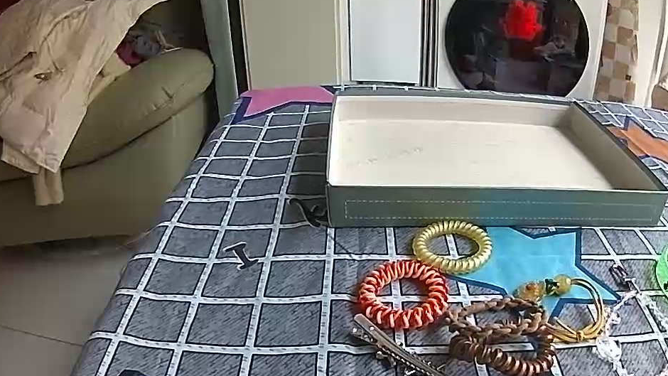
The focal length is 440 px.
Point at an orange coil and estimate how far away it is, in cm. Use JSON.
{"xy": [432, 279], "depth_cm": 26.7}
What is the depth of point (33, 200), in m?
0.954
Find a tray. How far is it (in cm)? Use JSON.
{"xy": [408, 158], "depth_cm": 40.3}
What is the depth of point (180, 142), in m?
1.001
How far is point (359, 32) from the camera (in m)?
1.335
